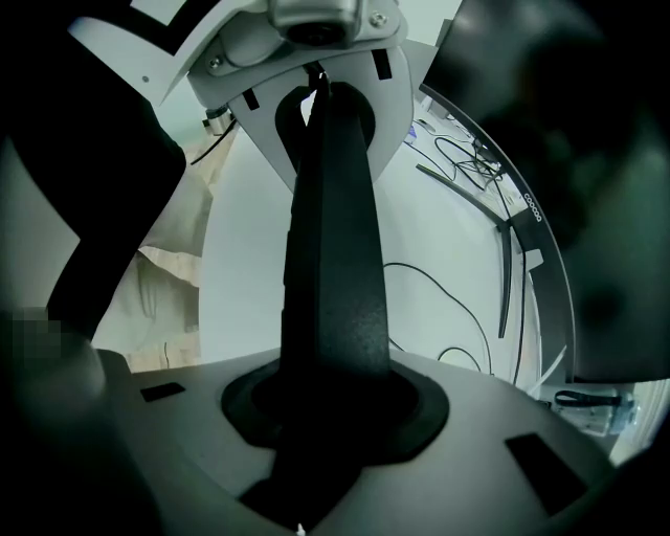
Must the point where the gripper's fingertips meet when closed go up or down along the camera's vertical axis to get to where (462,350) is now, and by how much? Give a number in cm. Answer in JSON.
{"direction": "down", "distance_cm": 5.5}

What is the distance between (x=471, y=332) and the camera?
167 mm

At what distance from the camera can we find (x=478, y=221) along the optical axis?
0.233m

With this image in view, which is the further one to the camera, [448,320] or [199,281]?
[448,320]

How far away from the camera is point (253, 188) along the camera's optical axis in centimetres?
17.8

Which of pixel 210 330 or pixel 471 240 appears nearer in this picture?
pixel 210 330

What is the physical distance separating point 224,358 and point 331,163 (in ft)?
0.600

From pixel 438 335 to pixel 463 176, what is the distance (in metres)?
0.355

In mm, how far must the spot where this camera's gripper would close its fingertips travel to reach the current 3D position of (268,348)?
67

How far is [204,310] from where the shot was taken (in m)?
0.130

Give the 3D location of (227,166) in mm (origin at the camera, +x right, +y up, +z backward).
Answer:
(-163, 147, -183)

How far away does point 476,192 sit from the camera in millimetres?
270

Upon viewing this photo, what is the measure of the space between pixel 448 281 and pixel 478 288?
0.067 metres

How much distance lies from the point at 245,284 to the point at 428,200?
0.910 ft

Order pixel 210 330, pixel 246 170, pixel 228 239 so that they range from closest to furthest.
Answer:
pixel 210 330, pixel 228 239, pixel 246 170

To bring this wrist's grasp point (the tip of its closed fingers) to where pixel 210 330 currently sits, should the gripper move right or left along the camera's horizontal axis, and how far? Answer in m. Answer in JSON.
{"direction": "left", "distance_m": 0.119}

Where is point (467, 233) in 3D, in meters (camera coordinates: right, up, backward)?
(0.214, 0.053, -0.216)

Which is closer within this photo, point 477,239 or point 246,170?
point 246,170

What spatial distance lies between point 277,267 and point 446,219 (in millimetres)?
252

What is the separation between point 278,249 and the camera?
0.160m

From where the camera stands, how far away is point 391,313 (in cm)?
15.9

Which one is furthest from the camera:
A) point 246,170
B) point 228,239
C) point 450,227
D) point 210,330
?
point 450,227

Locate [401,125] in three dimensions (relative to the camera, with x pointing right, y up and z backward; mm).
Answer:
(34, 77, -65)

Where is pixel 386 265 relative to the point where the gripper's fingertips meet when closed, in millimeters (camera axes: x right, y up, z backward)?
(62, 54, -67)

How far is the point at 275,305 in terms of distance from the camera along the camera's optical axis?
0.144 meters

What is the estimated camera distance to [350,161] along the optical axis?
0.244ft

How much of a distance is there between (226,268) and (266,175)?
134mm
